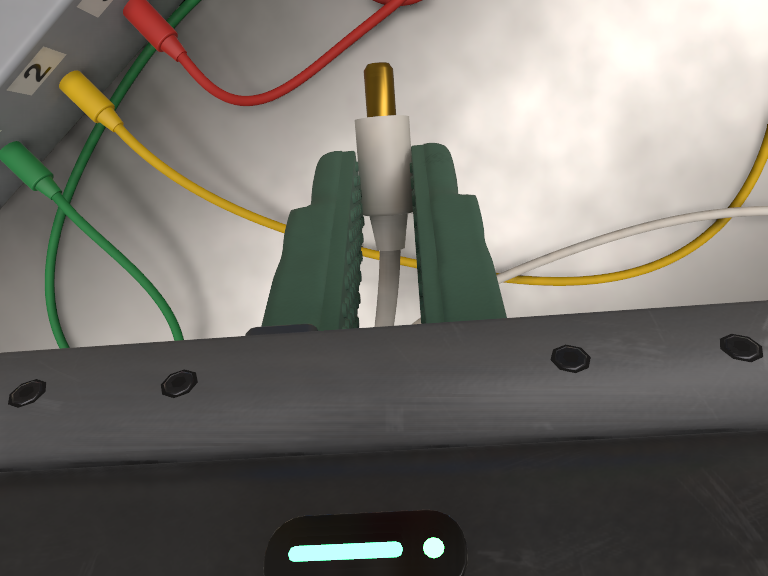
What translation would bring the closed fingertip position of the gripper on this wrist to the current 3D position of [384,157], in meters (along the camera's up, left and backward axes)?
(0.004, 0.000, 0.010)

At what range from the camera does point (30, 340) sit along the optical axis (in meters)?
0.402

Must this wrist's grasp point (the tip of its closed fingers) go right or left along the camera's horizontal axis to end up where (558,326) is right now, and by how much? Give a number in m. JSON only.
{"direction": "right", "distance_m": 0.023}

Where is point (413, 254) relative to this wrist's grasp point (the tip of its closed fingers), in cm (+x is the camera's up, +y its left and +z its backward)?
(-0.8, -1.9, -21.9)

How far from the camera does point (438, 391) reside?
6.9cm

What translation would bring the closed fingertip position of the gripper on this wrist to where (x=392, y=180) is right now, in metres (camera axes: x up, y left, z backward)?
(-0.002, -0.002, 0.009)

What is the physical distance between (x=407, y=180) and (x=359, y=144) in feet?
0.053

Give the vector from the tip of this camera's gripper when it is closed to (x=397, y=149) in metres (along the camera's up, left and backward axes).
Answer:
(0.006, -0.003, 0.010)

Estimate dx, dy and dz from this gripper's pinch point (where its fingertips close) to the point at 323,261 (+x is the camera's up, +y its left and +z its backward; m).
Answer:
(-0.025, 0.013, 0.047)

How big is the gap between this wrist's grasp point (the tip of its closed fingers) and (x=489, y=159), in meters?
0.221

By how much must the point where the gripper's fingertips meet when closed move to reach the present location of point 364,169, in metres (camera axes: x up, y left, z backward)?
(0.001, 0.006, 0.007)

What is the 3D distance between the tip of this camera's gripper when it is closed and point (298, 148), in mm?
223

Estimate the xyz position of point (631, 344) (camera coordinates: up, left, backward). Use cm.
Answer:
(-0.7, -3.1, -7.2)

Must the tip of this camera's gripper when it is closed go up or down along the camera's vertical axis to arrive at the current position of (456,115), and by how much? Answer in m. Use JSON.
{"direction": "up", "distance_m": 0.079}

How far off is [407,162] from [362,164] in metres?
0.012

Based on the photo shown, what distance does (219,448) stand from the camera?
0.216 ft

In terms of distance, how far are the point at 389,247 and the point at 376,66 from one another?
0.157 feet

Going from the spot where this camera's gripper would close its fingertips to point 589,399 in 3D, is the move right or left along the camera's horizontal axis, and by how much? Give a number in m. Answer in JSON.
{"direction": "right", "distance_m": 0.023}

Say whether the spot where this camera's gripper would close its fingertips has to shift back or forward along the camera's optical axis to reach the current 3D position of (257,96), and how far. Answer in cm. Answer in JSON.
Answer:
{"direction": "forward", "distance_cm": 18.4}

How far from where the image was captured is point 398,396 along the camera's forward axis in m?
0.069
